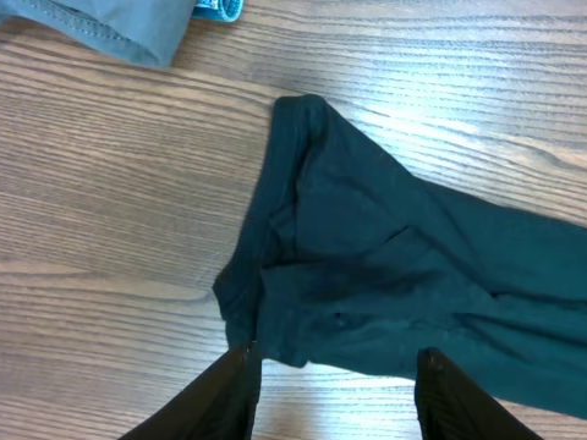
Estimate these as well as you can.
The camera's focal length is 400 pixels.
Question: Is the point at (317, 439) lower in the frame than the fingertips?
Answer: Yes.

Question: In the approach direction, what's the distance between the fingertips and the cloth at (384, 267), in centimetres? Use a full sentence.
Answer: Counting only the direction the gripper points, the cloth at (384, 267) is ahead of the jaw tips by 18.7 cm.

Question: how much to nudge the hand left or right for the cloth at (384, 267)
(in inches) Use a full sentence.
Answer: To line the gripper up with the cloth at (384, 267), it needs to move 1.3 in right.

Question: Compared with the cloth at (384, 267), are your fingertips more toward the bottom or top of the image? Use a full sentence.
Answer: The fingertips are nearer the bottom of the image than the cloth at (384, 267).

